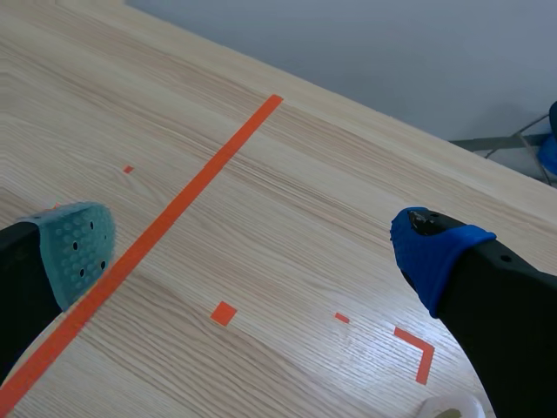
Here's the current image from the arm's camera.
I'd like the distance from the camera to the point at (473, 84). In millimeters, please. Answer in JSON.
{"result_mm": 1246}
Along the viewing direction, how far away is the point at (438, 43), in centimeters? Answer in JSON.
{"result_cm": 106.0}
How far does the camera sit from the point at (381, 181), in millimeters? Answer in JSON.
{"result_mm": 464}
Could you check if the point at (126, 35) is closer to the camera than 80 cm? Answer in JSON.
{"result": true}
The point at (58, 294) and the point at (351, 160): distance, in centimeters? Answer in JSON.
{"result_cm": 42.7}
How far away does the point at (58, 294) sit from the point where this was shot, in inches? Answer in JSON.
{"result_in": 3.5}
